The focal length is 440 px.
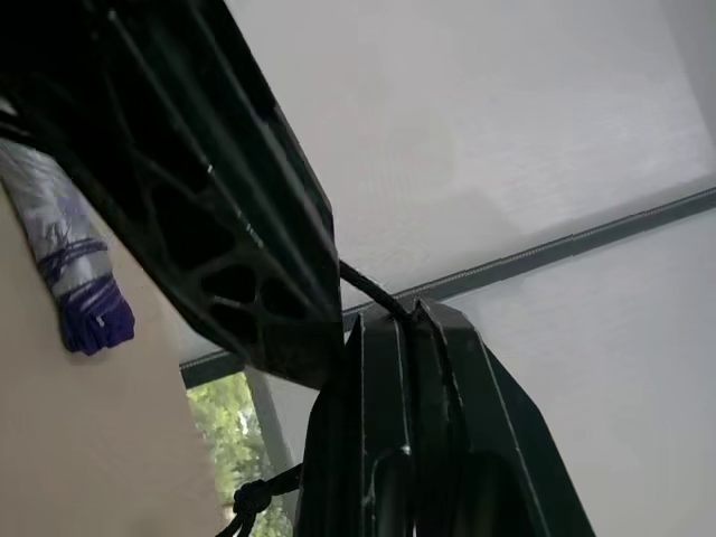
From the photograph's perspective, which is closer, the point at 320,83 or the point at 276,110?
the point at 276,110

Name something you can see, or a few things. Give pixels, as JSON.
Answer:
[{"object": "thin black cord", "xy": [369, 292]}]

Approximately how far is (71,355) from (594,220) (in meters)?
0.71

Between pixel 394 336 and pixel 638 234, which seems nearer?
pixel 394 336

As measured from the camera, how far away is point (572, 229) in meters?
0.68

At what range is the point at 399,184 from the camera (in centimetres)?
64.2

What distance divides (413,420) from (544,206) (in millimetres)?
689

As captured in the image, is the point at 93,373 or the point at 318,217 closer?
the point at 318,217

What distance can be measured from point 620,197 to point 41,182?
2.491 feet

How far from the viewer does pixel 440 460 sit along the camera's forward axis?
60 mm

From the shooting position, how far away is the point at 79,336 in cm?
29.2

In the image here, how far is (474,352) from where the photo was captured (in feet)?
0.23

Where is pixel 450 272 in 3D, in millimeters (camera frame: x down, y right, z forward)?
(8, 148, 661)

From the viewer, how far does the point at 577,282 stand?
0.69m

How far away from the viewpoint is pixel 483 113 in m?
0.66

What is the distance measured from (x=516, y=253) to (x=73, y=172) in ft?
2.24

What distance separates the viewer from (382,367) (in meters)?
0.07

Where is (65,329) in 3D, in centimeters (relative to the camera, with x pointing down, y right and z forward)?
(4.2, -19.5, 29.5)
